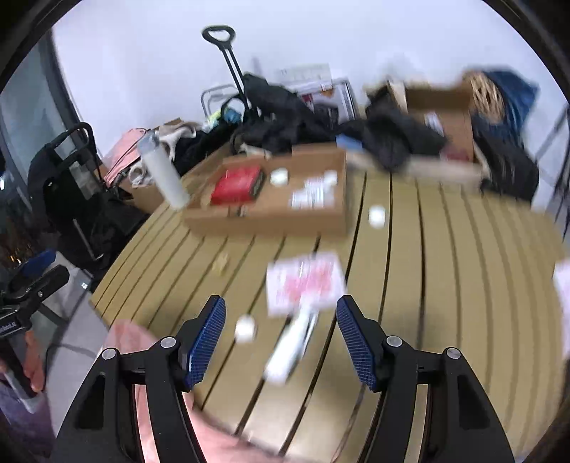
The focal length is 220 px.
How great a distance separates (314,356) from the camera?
23.8 centimetres

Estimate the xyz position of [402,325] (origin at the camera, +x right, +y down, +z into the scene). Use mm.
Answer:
(153, 105, 232)

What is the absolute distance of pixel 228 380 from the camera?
0.234 meters

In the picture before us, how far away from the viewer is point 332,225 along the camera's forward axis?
326 millimetres

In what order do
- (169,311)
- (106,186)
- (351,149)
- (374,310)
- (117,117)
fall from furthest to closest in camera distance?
(117,117)
(106,186)
(351,149)
(169,311)
(374,310)

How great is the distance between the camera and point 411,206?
360 mm

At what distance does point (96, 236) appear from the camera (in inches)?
26.98

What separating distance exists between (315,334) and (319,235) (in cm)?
15.8

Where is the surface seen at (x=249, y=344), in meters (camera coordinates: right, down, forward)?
(-0.041, 0.135, 0.264)

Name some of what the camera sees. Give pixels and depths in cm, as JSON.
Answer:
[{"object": "flat white-and-pink packet", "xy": [305, 283], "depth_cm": 29.1}, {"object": "white tube", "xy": [290, 347], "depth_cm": 23.0}]

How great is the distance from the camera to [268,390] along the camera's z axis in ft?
0.720

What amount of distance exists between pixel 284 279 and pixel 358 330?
8.71 inches

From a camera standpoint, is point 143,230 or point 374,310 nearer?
point 374,310

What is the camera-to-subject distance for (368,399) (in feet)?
0.606

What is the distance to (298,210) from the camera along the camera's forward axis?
31.6 cm

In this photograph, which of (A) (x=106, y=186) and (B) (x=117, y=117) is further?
(B) (x=117, y=117)

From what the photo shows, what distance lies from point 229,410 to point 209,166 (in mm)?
763

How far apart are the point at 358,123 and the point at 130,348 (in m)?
0.838
